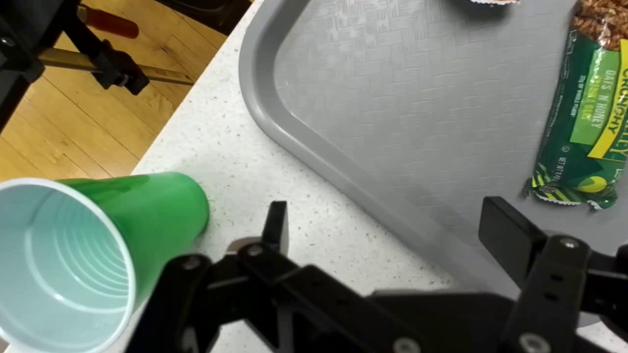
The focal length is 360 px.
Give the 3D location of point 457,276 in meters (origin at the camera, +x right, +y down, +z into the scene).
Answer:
(0.096, 0.072, 0.245)

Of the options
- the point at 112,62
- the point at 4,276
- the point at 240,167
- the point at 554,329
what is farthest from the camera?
the point at 112,62

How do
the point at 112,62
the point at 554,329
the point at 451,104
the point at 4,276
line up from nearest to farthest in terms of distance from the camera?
1. the point at 554,329
2. the point at 4,276
3. the point at 451,104
4. the point at 112,62

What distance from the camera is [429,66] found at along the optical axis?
237mm

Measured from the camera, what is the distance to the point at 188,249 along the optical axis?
29.0 centimetres

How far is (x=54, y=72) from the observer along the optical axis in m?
1.219

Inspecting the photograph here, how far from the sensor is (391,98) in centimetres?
24.4

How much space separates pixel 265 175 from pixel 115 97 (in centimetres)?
116.2

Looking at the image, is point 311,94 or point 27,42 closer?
point 311,94

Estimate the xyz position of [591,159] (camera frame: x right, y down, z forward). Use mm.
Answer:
(160, -8, 209)

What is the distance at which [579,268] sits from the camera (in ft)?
0.308

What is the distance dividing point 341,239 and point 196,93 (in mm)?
154

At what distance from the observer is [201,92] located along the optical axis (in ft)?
0.870

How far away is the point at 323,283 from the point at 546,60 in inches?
8.70

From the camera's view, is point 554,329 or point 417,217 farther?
point 417,217

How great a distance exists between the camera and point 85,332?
0.633 ft

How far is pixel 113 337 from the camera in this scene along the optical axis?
0.561 feet

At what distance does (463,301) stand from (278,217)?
7.4 centimetres

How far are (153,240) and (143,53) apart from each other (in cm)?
115.9

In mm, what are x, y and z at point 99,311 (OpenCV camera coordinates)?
(-126, 81, 208)

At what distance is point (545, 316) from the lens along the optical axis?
0.076m

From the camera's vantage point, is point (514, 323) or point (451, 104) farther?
point (451, 104)

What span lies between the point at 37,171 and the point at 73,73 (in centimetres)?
39.4
